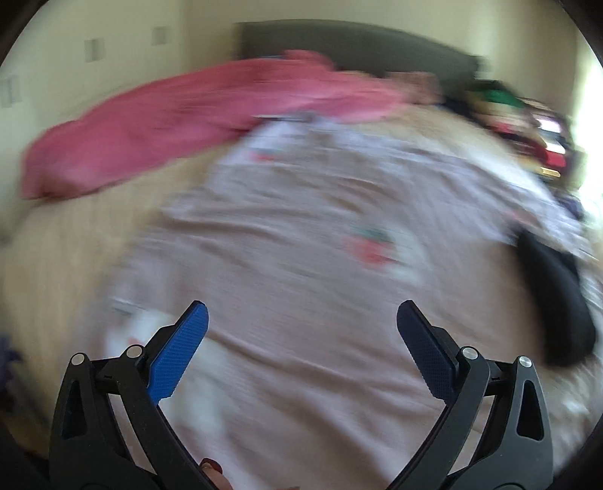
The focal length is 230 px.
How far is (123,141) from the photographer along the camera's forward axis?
0.443 meters

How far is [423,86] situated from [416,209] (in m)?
1.471

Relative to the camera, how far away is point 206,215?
1.019ft

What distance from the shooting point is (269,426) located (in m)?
0.134

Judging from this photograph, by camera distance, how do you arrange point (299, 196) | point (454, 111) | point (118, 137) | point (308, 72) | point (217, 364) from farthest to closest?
point (454, 111) → point (308, 72) → point (118, 137) → point (299, 196) → point (217, 364)

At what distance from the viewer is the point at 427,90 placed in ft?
3.868

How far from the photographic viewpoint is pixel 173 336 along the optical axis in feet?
0.240

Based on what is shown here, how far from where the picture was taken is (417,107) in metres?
1.149

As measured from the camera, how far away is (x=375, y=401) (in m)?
0.148

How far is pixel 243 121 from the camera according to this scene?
0.560 metres

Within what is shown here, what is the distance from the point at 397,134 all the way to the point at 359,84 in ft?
0.962

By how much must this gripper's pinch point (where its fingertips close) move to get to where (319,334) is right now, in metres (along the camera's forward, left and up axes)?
(0.072, -0.018, -0.053)

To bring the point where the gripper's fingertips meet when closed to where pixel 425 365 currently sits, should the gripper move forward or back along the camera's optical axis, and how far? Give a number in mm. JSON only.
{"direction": "back", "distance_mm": 59}

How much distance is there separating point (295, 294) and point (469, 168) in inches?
22.24

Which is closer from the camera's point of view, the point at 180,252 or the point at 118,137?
the point at 180,252

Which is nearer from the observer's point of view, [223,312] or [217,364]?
[217,364]

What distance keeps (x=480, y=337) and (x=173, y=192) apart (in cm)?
52.2

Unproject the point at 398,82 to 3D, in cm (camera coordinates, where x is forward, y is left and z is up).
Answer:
(119.5, -65.1, 106.0)

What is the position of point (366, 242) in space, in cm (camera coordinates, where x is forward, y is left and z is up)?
(28.1, -8.1, -0.3)

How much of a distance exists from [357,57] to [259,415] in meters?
2.071

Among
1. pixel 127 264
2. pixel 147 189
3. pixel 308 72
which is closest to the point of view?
pixel 127 264

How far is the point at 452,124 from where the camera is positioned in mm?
971

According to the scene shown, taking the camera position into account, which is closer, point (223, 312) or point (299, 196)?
point (223, 312)

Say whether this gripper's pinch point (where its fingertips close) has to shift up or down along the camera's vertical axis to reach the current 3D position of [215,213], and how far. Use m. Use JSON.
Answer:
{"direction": "up", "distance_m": 0.073}

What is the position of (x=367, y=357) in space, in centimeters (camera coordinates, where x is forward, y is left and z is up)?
(18.1, -5.9, -10.4)

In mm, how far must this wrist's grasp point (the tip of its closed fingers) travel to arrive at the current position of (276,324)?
94

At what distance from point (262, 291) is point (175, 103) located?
717 millimetres
